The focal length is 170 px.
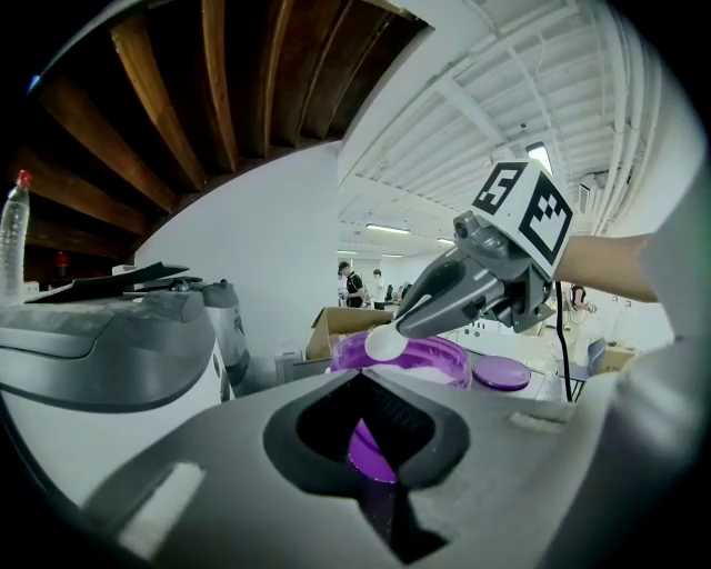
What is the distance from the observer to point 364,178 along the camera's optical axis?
7.038ft

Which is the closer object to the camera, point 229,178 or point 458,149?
point 229,178

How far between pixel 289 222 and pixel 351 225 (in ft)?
9.169

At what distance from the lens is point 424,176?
200.6cm

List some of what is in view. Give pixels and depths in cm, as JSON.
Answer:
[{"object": "white scoop", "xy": [383, 342], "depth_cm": 17.4}]

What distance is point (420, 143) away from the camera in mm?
1408

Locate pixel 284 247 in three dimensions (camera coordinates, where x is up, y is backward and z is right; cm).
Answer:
(30.3, -126.7, -57.4)

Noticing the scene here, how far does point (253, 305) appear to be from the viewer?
3.859ft

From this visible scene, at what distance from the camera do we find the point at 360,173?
6.734 ft

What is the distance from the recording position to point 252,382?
1.079m

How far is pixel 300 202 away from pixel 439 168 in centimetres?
180.9

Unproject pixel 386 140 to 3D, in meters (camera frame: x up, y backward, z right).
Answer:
(1.504, -1.415, 0.304)

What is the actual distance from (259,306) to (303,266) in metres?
0.482

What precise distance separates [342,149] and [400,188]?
4.471 ft

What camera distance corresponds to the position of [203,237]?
3.071 ft

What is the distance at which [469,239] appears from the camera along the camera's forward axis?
5.46 inches

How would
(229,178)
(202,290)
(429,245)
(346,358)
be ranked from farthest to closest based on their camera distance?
(429,245)
(229,178)
(202,290)
(346,358)

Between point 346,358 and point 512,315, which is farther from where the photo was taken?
point 346,358
